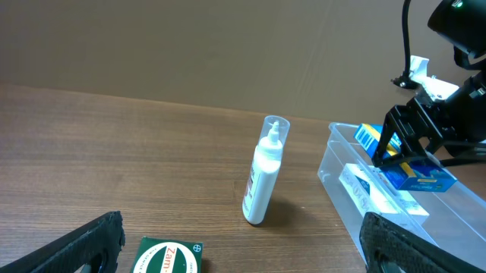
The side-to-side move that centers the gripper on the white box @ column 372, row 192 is 15.7 cm right.
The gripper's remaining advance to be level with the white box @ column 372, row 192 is 16.7 cm.
